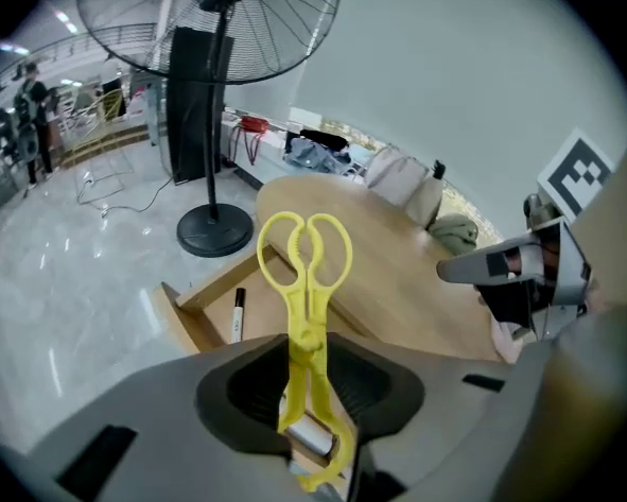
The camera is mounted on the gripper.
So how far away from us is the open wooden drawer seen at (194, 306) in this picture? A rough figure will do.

223 mm.

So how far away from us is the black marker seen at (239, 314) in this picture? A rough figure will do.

258 mm.

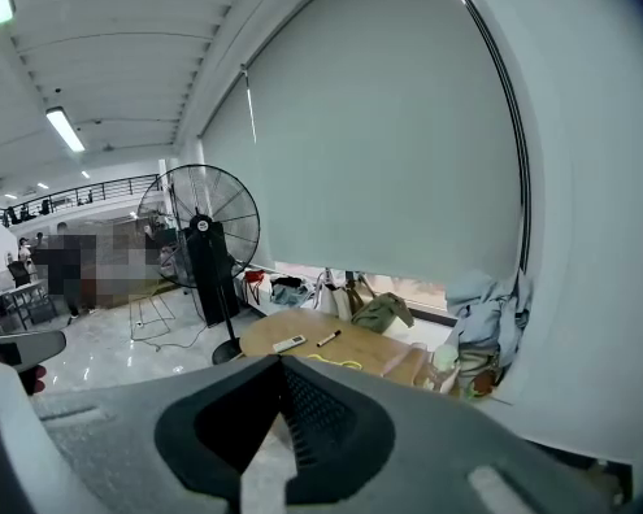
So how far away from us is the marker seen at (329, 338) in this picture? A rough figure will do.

895 mm.

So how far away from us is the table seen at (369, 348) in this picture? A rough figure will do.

804 mm.

